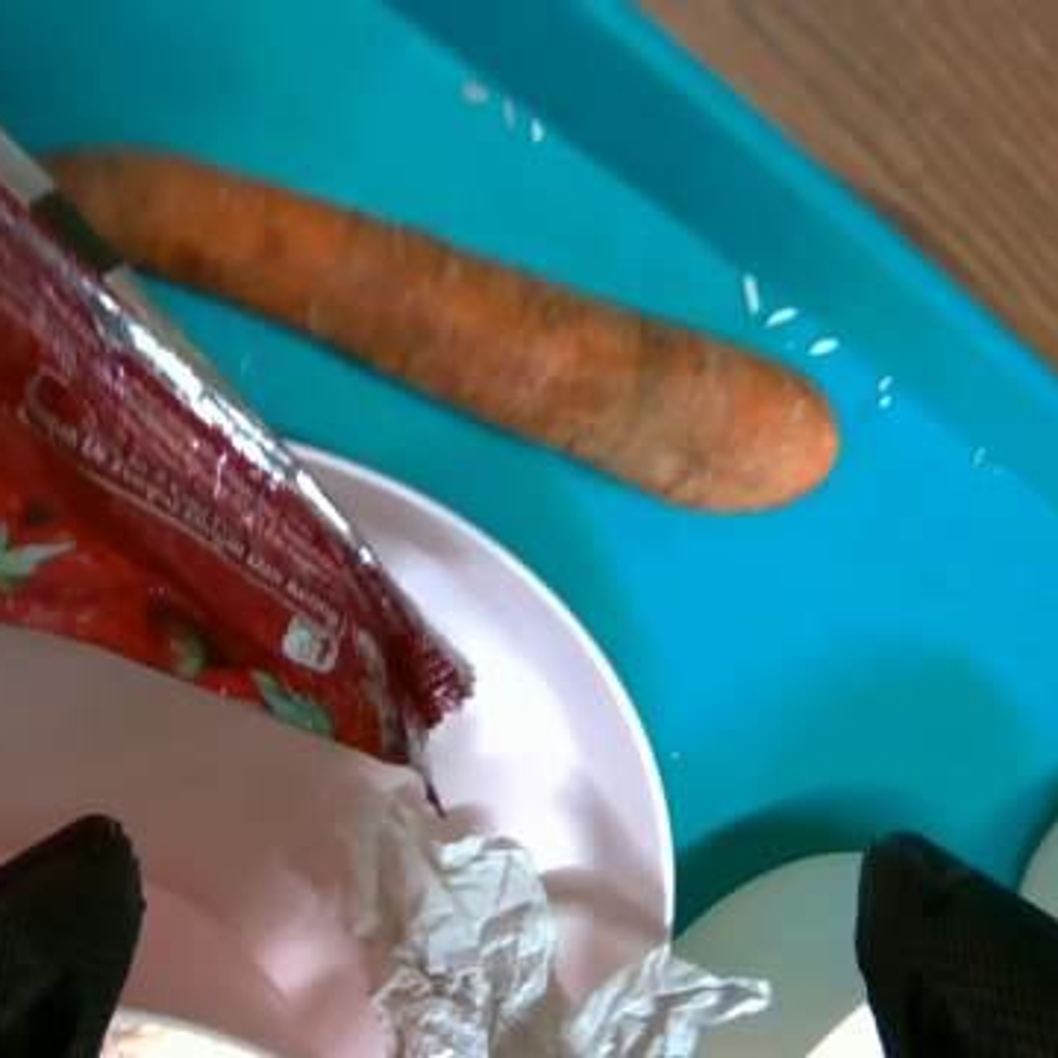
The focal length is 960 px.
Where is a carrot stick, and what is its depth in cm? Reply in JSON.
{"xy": [692, 415], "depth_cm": 13.8}
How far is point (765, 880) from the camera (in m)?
0.193
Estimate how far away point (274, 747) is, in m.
0.149
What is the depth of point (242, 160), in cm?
13.0
